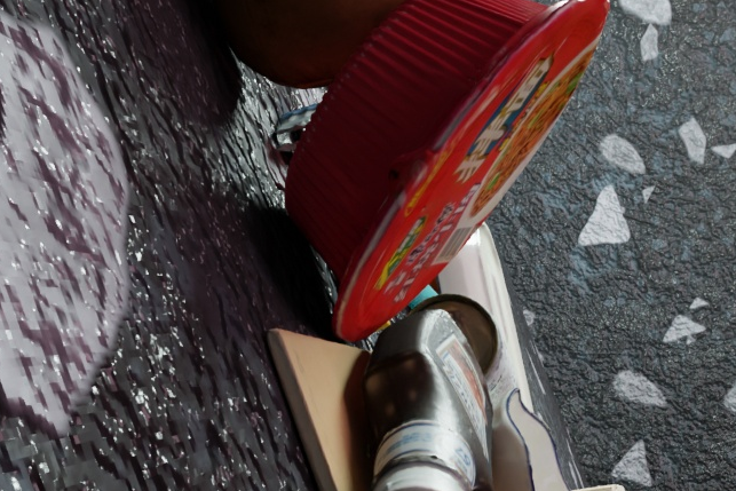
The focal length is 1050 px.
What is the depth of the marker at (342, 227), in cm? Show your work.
Opposite edges: (350, 117), (342, 340)
Actual span parallel to the image plane ≈ 11.8 cm
Span in the image = sqrt((350 - 342)^2 + (340 - 117)^2) = 223 px
Depth = focal length * actual span / span in the image = 1050 * 11.8 / 223 = 55.6 cm
